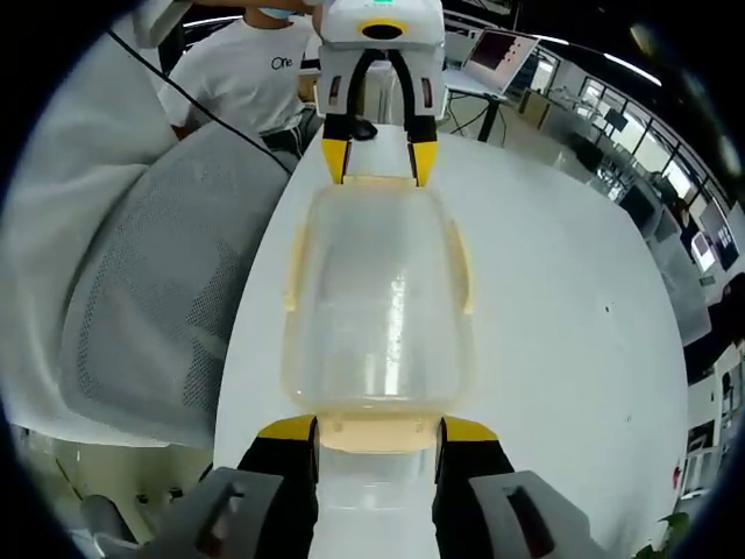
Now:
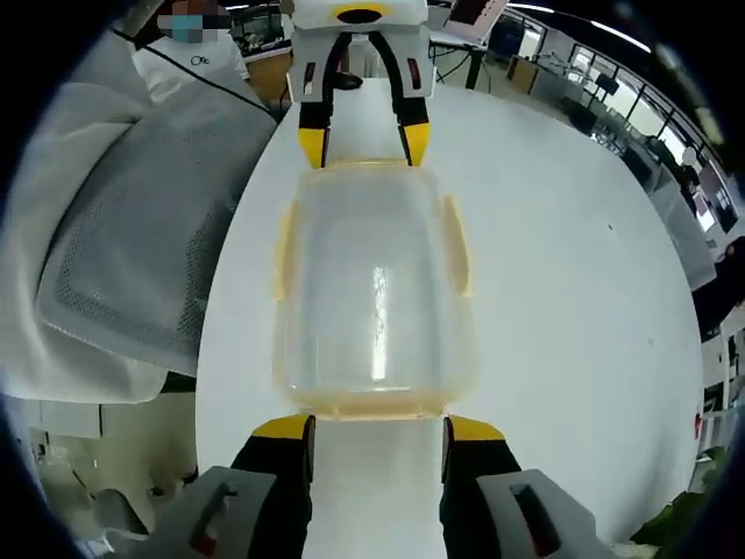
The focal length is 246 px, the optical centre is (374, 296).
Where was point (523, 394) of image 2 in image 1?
hidden
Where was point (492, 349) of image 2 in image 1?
hidden
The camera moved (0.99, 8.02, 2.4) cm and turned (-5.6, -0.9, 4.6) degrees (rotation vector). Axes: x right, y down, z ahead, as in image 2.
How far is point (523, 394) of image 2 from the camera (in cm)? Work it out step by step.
In image 1: hidden, so can't triangulate
Depth by eye ≈ 17.5 cm
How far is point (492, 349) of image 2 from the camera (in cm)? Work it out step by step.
In image 1: hidden, so can't triangulate
Depth by eye ≈ 19.1 cm
